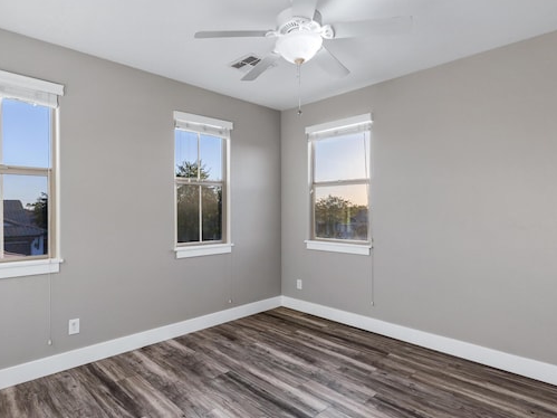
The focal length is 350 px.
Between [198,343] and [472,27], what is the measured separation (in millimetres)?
3606

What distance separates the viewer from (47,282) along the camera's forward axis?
9.01ft

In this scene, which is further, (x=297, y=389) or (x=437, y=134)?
(x=437, y=134)

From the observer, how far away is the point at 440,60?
10.9ft

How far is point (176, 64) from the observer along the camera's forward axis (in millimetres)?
3245

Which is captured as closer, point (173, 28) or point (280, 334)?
point (173, 28)

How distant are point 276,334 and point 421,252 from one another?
172 cm

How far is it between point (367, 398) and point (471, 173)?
6.96 ft

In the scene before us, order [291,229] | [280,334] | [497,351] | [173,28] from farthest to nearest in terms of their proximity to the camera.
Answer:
1. [291,229]
2. [280,334]
3. [497,351]
4. [173,28]

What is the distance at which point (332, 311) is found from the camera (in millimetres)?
4287

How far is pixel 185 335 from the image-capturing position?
3663 mm

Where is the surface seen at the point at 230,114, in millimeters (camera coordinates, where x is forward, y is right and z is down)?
(4201, -586, -1136)

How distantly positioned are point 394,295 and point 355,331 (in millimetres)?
601

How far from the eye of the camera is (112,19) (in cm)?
248

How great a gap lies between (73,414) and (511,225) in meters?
3.62

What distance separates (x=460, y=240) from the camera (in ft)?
10.9

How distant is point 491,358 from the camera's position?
313 centimetres

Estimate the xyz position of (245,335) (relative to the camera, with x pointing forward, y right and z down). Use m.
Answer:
(3.72, -0.36, 1.35)

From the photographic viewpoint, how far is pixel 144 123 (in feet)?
11.1

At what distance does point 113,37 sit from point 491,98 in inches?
126

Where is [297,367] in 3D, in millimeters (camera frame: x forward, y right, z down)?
(3030, 157, 1359)

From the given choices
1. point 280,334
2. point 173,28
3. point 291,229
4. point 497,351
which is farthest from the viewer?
point 291,229

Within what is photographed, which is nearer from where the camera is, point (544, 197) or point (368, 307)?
point (544, 197)
